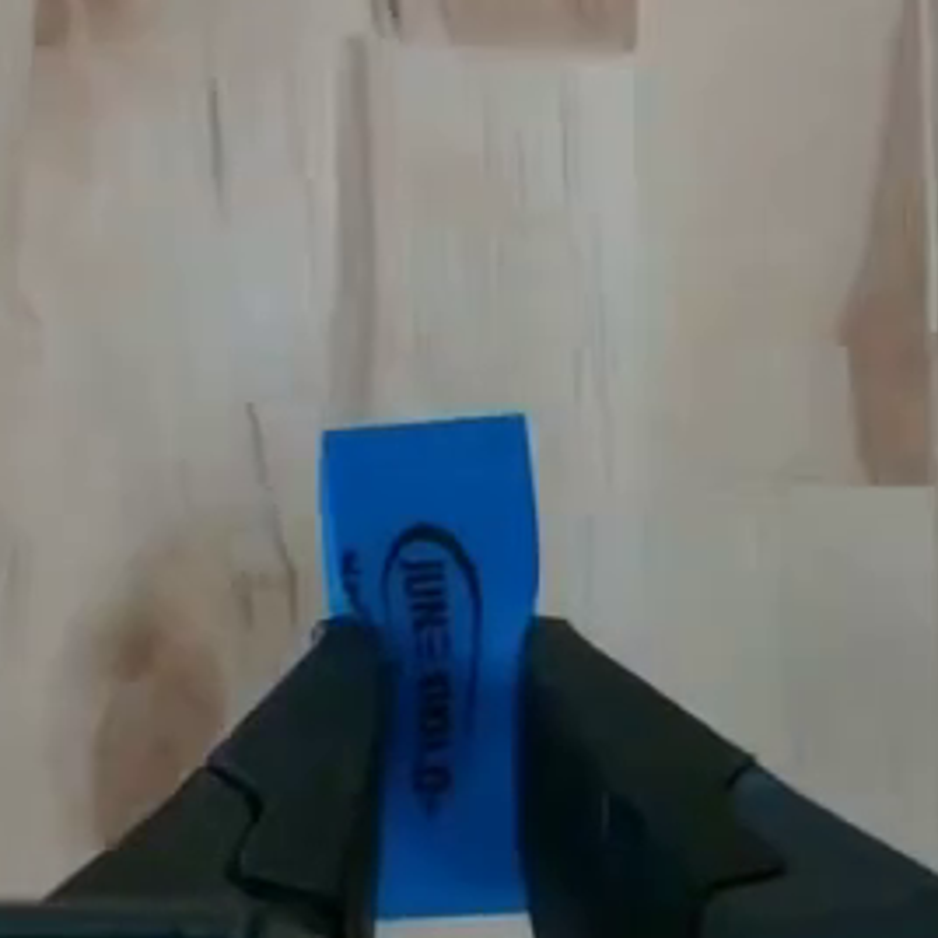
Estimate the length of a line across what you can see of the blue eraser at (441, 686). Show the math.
Physical size ≈ 4.3 cm
Edge pixels: (422, 426), (459, 911)
Apparent size = √((459 - 422)² + (911 - 426)²) = 486 px
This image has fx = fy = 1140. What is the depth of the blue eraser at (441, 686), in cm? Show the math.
Distance from the camera = focal length · physical size / apparent size = 1140 · 4.3 / 486 = 10.1 cm
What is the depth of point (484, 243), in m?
0.16
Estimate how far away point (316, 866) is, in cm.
6.2
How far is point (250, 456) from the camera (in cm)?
15.6
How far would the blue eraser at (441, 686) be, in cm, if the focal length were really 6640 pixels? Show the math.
Distance from the camera = focal length · physical size / apparent size = 6640 · 4.3 / 486 = 58.7 cm
